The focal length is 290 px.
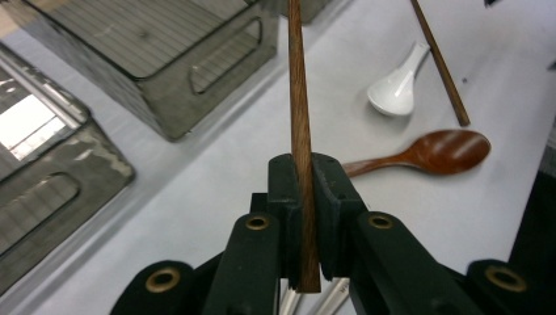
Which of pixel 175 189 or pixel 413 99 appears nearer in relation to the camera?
pixel 175 189

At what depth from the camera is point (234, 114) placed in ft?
0.859

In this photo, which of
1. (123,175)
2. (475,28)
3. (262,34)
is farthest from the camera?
(475,28)

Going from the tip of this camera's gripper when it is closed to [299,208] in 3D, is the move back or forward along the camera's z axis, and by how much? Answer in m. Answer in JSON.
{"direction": "back", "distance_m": 0.038}

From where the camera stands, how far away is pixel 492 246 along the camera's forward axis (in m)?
0.211

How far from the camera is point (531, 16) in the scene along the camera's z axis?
349 millimetres

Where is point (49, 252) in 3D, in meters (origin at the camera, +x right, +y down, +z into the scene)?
(-0.158, 0.065, 0.194)

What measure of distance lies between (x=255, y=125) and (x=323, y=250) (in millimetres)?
188

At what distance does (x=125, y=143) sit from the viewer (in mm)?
243

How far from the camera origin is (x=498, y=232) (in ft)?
0.710

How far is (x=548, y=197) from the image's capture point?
0.991 feet

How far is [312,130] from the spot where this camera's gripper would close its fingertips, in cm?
14.8

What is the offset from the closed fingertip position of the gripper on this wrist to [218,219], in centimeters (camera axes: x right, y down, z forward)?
(-5.4, 3.9, 10.1)

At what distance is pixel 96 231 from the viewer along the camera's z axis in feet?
0.676

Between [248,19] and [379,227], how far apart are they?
20.7 cm

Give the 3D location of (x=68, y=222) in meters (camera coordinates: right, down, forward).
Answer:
(-0.143, 0.044, 0.193)

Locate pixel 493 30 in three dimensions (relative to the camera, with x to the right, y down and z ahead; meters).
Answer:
(0.255, -0.150, 0.334)

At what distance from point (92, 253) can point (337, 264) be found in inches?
7.67

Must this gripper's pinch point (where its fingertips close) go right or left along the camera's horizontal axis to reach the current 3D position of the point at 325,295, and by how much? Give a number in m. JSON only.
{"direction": "right", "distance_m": 0.023}

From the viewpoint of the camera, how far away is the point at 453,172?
8.98 inches

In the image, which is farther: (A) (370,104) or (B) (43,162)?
(A) (370,104)

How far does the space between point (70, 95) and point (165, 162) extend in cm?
8.1

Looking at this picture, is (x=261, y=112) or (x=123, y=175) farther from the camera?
(x=261, y=112)

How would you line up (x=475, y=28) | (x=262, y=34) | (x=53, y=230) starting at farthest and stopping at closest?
(x=475, y=28)
(x=262, y=34)
(x=53, y=230)

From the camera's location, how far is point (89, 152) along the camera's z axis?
0.572 feet

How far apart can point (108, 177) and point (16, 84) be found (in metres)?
0.164

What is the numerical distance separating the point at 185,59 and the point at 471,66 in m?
0.294
